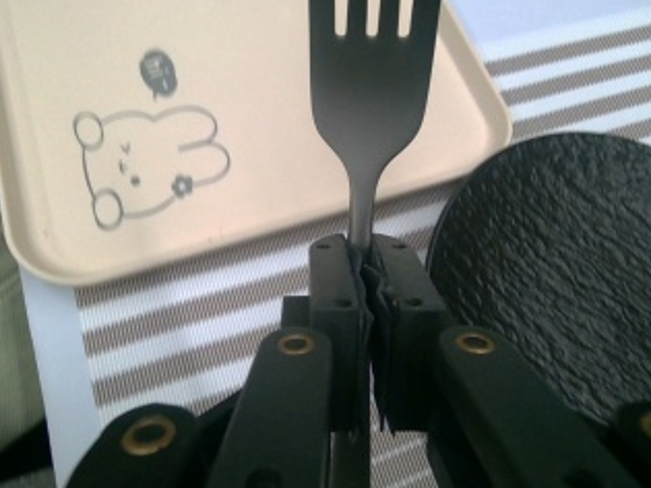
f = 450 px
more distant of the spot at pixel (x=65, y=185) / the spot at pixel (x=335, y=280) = the spot at pixel (x=65, y=185)
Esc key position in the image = not visible
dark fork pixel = (x=370, y=89)
